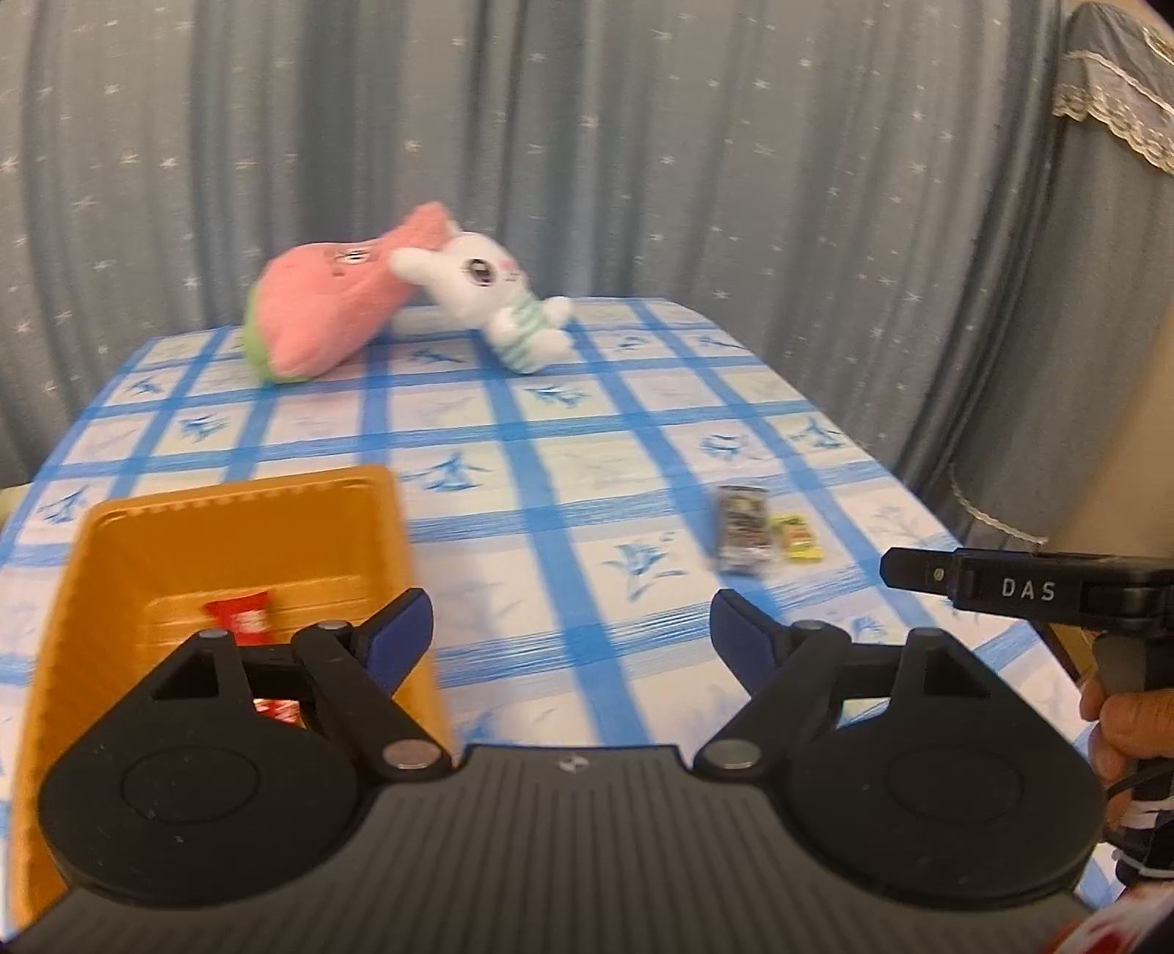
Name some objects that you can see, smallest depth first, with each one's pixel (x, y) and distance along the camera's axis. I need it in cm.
red snack packet: [246, 617], 25.8 cm
orange plastic bin: [140, 574], 26.6 cm
small yellow packet: [794, 537], 37.9 cm
pink plush toy: [312, 307], 45.3 cm
white bunny plush toy: [472, 277], 47.9 cm
grey curtain: [852, 189], 86.8 cm

